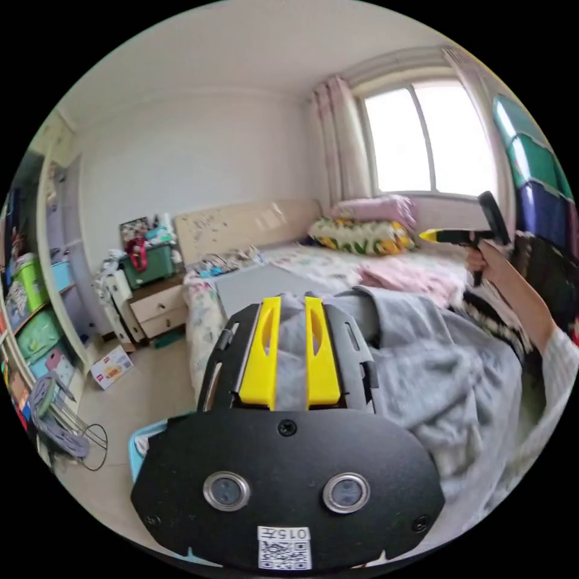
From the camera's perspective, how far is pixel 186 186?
5.906ft

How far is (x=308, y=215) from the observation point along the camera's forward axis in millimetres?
2775

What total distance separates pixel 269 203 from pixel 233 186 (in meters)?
0.629

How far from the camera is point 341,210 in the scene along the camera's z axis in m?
2.028

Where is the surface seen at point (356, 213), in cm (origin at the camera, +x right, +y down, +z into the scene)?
(79.8, -98.4, 183.0)

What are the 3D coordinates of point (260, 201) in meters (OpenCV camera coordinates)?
(-0.472, -1.451, 2.386)

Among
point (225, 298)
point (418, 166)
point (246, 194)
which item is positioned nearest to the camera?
point (225, 298)

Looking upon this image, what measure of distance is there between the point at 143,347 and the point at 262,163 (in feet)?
10.085

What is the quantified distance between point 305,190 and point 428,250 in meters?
2.214

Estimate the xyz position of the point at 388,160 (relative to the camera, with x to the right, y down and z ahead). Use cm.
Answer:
(140.2, -192.3, 171.9)

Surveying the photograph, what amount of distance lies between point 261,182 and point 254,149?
60.7cm

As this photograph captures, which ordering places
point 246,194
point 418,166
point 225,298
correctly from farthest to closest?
point 246,194 > point 418,166 > point 225,298

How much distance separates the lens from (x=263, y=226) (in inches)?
95.80

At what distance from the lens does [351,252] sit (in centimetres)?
179.4

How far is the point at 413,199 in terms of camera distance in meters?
1.589

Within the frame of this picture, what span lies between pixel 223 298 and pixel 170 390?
35.62 inches

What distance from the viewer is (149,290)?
4.668 feet

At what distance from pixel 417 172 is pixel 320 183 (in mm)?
1620

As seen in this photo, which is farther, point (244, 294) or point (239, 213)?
point (239, 213)

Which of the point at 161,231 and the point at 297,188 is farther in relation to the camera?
the point at 297,188

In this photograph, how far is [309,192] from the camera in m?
2.730

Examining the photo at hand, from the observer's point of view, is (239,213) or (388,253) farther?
(239,213)

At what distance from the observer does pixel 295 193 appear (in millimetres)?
2619
